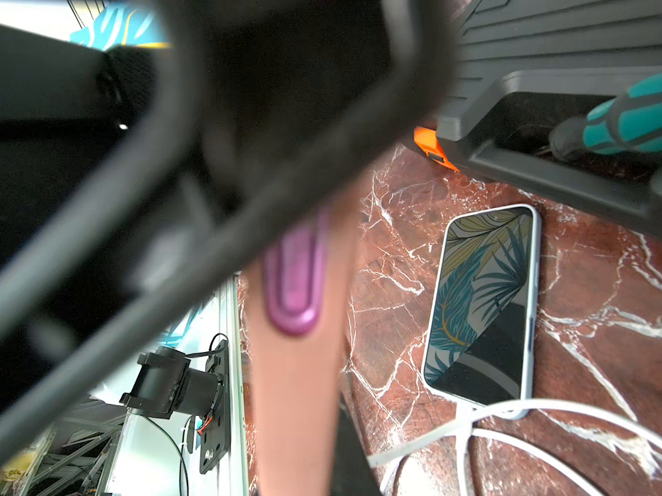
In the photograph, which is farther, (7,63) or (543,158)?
(543,158)

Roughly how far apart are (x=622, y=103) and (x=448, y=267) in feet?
0.522

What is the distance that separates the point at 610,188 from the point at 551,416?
0.129 meters

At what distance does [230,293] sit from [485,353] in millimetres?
574

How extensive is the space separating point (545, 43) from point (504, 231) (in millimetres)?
127

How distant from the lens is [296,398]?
3.9 cm

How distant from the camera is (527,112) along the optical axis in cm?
21.2

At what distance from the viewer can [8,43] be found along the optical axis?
0.057 meters

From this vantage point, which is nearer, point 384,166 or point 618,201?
point 618,201

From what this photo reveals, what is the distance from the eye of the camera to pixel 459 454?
0.663ft

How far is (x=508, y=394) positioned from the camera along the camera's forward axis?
0.641 feet

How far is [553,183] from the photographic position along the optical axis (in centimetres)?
18.8

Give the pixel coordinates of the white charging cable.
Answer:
(440, 432)

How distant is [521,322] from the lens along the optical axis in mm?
207

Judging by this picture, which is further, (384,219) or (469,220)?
(384,219)

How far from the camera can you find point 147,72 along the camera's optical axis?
0.087m

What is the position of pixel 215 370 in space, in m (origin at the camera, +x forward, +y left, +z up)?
(0.514, 0.219, -0.215)

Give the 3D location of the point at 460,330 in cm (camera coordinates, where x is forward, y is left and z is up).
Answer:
(23.5, -10.5, -6.3)

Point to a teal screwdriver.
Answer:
(647,116)
